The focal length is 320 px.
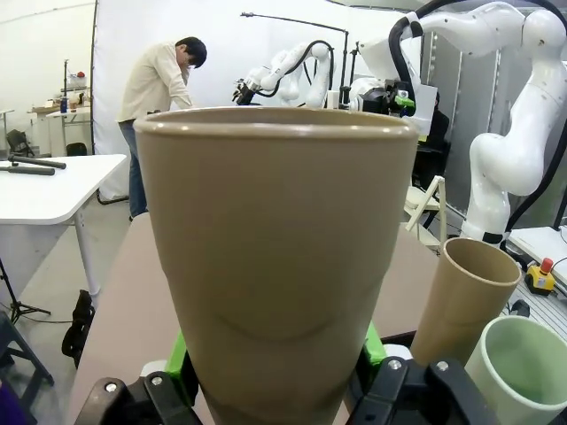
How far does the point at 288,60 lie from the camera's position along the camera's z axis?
1.802 meters

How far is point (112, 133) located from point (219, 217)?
3012 mm

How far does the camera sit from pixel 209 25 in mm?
2488

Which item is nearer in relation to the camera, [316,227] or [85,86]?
[316,227]

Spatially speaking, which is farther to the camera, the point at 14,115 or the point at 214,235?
the point at 14,115

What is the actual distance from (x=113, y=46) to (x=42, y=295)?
2.100 meters

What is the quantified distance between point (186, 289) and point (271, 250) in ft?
0.092

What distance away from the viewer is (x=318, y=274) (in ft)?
0.227

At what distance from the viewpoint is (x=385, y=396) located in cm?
8.2

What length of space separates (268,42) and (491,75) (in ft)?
7.323

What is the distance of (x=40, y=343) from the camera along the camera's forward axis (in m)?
1.203

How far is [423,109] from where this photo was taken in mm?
1820

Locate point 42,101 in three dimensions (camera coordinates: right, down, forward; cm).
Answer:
(-317.3, -156.8, 326.4)

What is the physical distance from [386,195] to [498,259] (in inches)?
11.53

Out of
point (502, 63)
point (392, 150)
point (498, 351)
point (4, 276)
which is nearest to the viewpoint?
point (392, 150)

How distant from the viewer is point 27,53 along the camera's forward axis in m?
2.904

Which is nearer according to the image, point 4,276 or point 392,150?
point 392,150

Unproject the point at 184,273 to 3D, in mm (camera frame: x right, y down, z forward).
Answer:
(-23, 13, 75)

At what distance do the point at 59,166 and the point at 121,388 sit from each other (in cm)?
114.3

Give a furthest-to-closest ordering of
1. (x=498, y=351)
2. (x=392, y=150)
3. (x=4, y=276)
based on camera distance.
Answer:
(x=4, y=276), (x=498, y=351), (x=392, y=150)

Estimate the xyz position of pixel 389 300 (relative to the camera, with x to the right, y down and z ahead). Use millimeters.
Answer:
(167, 125, 458)

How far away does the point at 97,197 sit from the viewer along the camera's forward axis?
284.1 centimetres

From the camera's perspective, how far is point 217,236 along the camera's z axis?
0.214 feet
